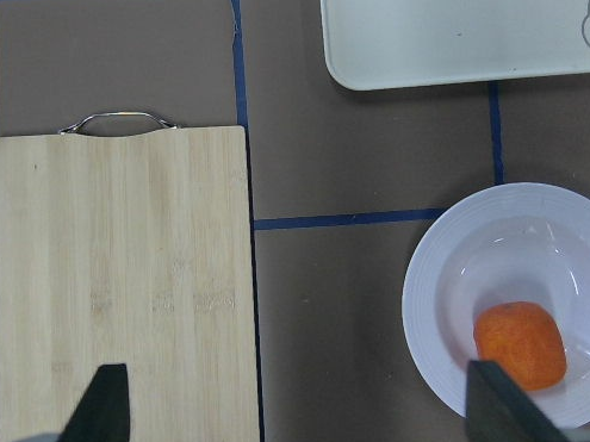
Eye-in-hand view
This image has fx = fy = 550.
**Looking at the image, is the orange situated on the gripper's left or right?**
Right

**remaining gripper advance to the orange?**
12 in

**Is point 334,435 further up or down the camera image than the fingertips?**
Down

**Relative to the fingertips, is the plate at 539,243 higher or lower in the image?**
Higher

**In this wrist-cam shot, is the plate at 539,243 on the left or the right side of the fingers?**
Right

